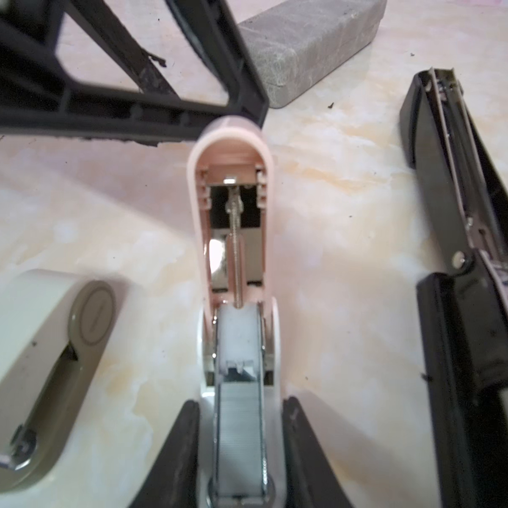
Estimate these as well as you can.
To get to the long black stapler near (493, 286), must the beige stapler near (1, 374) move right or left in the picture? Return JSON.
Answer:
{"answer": "right"}
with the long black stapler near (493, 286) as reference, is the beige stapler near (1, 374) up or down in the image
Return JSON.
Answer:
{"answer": "down"}
